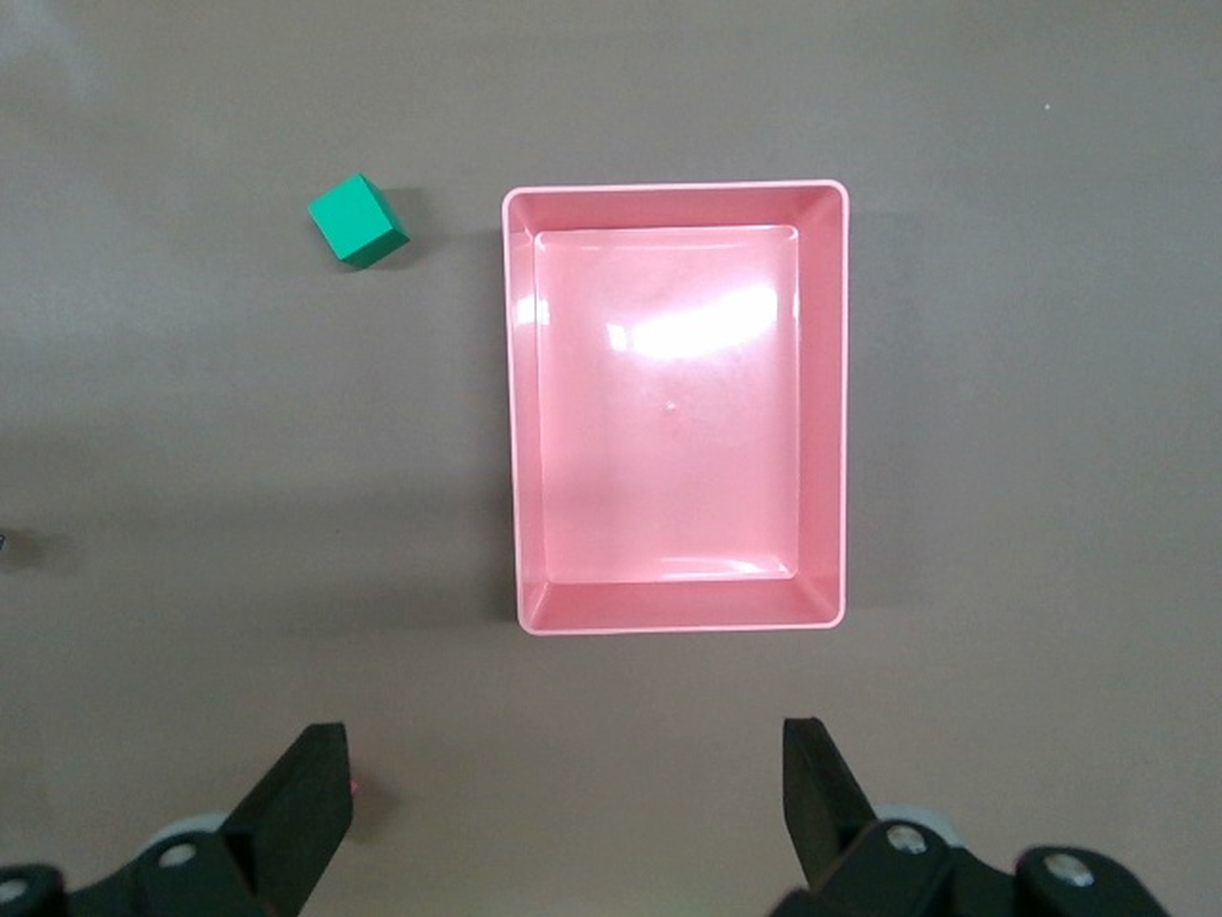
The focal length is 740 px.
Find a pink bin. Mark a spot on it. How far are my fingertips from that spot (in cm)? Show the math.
Where the fingertips would meet: at (566, 730), depth ~ 16.4 cm
Pink bin: at (518, 419), depth ~ 54.6 cm
Ahead = object depth - fingertip depth = 54.6 - 16.4 = 38.2 cm
Right of the fingertips ~ -6.1 cm
Down from the fingertips ~ -9.1 cm
Straight-line distance = sqrt(ahead**2 + right**2 + down**2) = sqrt(38.2**2 + (-6.1)**2 + (-9.1)**2) = 39.7 cm
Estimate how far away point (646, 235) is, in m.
0.604
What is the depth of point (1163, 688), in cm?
64.7
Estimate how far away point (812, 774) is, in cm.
12.5
